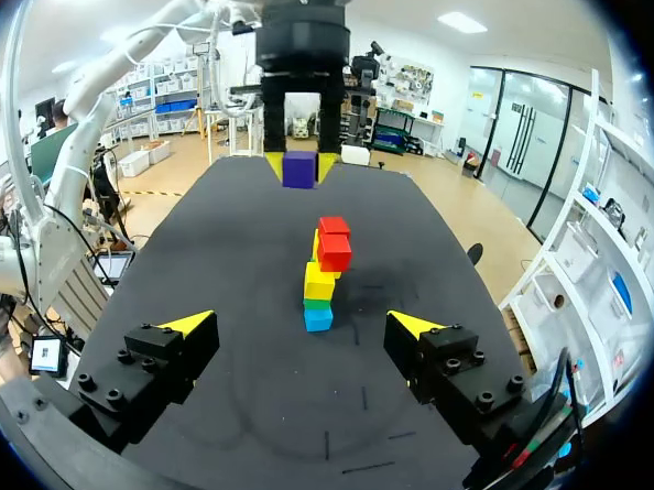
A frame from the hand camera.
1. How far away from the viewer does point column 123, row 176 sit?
2.04 meters.
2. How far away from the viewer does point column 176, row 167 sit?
2.31 meters.
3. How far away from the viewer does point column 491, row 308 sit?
0.35 meters.
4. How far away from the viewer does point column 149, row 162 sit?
2.26 meters.
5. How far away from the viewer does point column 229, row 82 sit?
3.11 meters.
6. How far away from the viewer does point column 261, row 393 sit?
0.21 meters.
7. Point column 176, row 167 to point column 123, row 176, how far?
0.81 meters.
